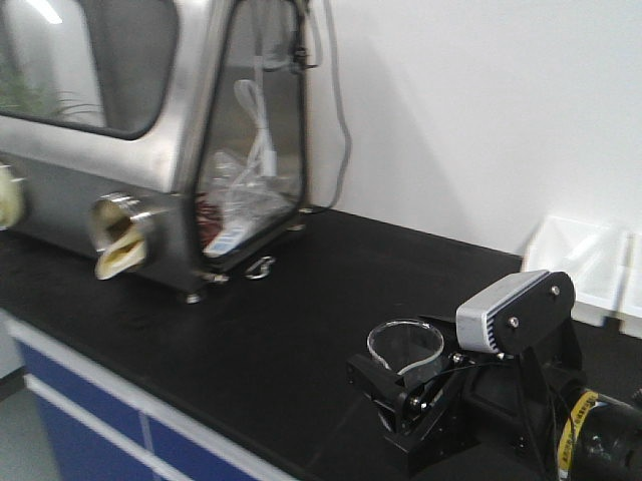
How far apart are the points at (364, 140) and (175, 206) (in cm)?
56.4
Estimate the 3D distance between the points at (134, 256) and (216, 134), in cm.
63.4
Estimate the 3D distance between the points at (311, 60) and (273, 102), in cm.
16.0
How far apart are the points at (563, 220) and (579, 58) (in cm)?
32.6
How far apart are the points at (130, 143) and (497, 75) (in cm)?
74.0
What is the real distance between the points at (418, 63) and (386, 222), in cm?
39.4
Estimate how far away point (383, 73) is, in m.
1.150
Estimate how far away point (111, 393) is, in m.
0.866
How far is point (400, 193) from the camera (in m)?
1.229
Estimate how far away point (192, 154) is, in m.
0.854
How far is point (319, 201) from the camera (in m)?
1.376
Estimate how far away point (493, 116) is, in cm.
106.5
